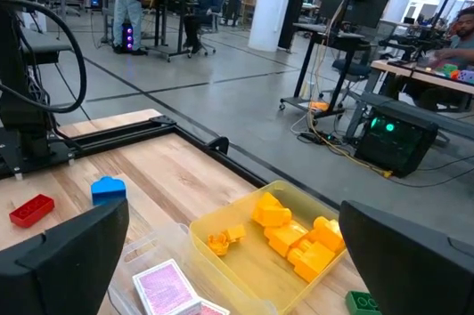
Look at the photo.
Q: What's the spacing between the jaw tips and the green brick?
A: 436 mm
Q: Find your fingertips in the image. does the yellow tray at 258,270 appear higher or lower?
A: lower
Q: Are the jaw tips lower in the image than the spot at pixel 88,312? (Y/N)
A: N
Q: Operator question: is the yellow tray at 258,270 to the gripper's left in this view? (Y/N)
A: N
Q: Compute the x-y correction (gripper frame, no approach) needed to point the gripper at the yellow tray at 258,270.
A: 73 mm to the right / 287 mm down
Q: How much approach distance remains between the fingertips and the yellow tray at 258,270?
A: 294 mm
